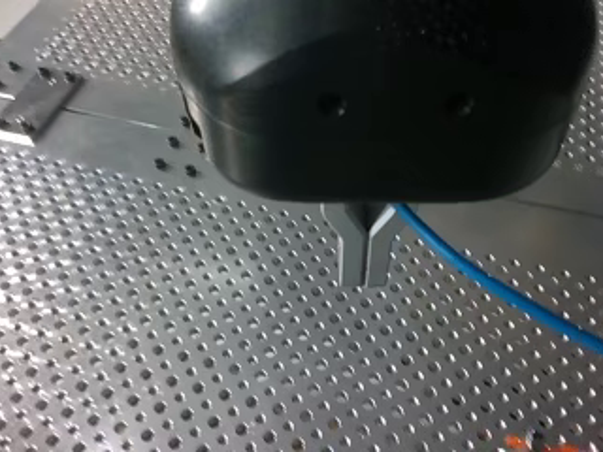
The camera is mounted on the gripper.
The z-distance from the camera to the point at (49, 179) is fifty-three centimetres.
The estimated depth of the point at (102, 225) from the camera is fifty centimetres.
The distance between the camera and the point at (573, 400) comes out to forty centimetres.
